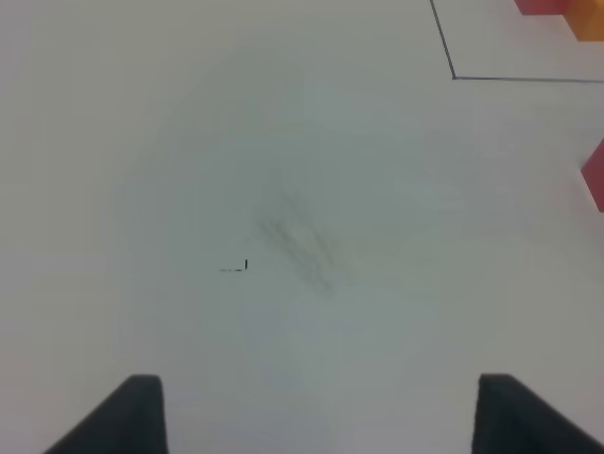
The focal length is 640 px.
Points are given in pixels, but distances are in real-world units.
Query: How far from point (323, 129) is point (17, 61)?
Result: About 9.9 inches.
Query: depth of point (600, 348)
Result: Close to 16.0 inches.
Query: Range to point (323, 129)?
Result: The depth is 20.0 inches.
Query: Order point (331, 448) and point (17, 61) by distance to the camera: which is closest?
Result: Going with point (331, 448).
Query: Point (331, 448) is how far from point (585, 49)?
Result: The distance is about 17.5 inches.
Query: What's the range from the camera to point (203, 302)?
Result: 16.0 inches, roughly.
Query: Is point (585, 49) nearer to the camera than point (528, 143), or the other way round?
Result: Looks like point (528, 143).
